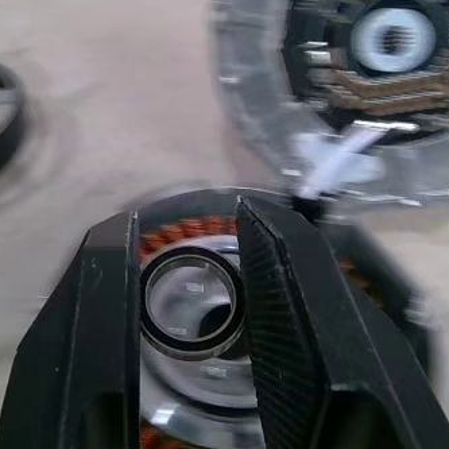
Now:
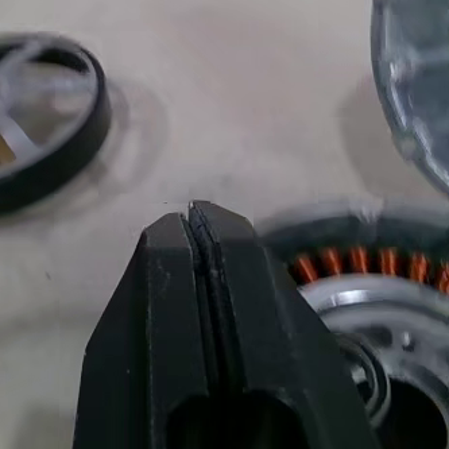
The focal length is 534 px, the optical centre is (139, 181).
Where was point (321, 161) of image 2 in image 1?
[202, 159]
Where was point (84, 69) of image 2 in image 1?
[5, 86]
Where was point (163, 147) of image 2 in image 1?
[75, 151]
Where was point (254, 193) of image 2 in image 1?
[147, 186]
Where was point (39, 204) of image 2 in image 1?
out of view
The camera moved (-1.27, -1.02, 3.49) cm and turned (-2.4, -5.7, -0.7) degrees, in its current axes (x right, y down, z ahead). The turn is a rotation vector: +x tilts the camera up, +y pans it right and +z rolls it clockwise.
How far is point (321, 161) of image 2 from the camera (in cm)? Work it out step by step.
In image 1: (202, 159)
Lens distortion: small
Without the rotation = (202, 159) rotated by (2.4, 5.7, 0.7) degrees = (257, 137)
Disparity in x = 257 - 321 = -64 px
Pixels from centre = 257 - 139 = 118 px
Depth = (focal length * move right - pixels from centre * move ahead) / disparity = (534 * (-1.27) - 118 * 3.49) / (-64) = (-678.18 - 411.82) / (-64) = -1090 / (-64) = 17.0 cm
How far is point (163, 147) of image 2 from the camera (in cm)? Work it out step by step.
In image 1: (75, 151)
Lens distortion: small
Without the rotation = (75, 151) rotated by (2.4, 5.7, 0.7) degrees = (129, 128)
Disparity in x = 129 - 163 = -34 px
Pixels from centre = 129 - 139 = -10 px
Depth = (focal length * move right - pixels from centre * move ahead) / disparity = (534 * (-1.27) - (-10) * 3.49) / (-34) = (-678.18 - (-34.9)) / (-34) = -643.28 / (-34) = 18.9 cm
